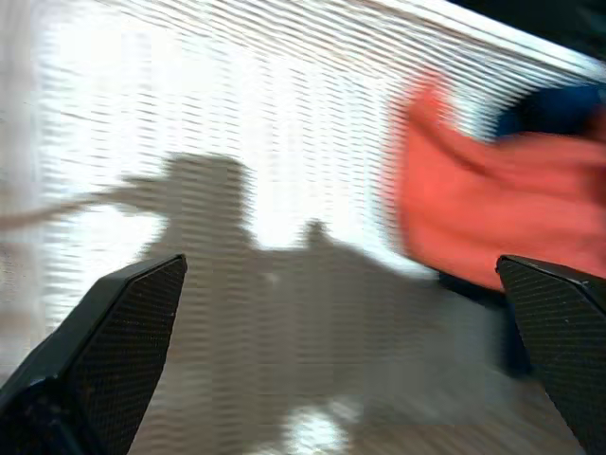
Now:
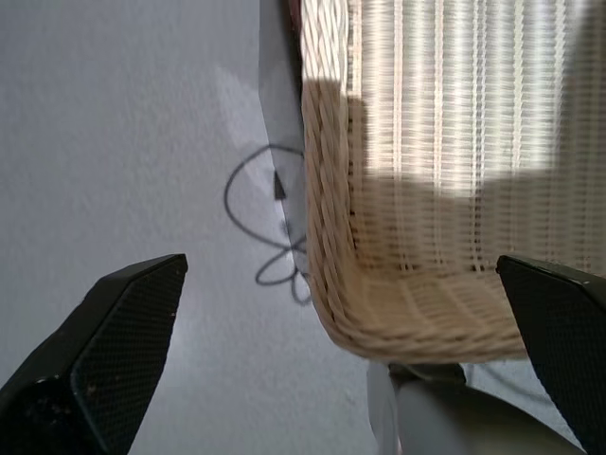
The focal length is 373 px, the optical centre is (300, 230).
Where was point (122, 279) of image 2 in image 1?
on the gripper
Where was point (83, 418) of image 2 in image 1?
on the gripper
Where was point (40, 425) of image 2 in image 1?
on the gripper
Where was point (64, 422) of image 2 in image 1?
on the gripper
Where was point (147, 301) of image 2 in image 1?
on the gripper
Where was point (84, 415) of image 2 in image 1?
on the gripper
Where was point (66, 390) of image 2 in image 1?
on the gripper
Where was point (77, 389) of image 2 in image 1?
on the gripper
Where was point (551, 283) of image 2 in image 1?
on the gripper
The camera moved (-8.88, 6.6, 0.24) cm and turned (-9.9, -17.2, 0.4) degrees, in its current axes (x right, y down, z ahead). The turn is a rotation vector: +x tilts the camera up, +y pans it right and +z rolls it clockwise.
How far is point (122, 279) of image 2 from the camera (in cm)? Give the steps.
Same point in image 1: it moves with the camera, so can't triangulate
Estimated depth ≈ 8.6 cm
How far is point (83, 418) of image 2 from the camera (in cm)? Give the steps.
Same point in image 1: it moves with the camera, so can't triangulate
Estimated depth ≈ 6.4 cm
